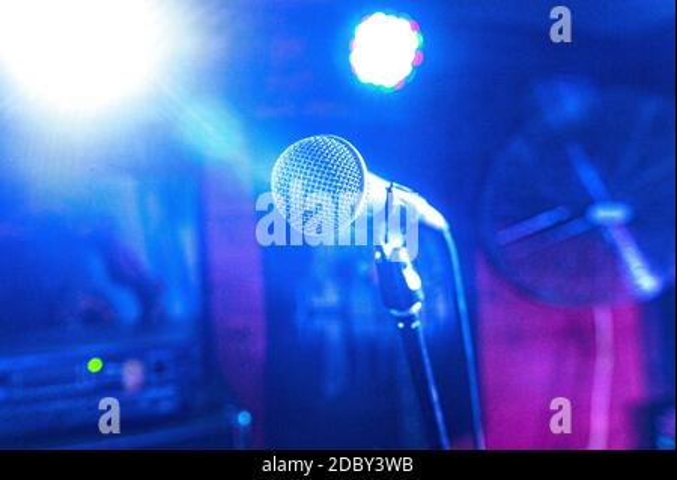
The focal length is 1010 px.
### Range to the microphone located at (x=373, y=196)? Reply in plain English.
Somewhere near 53.0 cm.

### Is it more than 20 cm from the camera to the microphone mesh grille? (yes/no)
yes

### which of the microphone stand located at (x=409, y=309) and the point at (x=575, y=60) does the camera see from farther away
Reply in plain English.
I'd go with the point at (x=575, y=60).

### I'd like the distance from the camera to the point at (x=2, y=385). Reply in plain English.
About 58.3 cm from the camera.

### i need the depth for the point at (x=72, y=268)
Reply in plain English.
The depth is 62.0 cm.

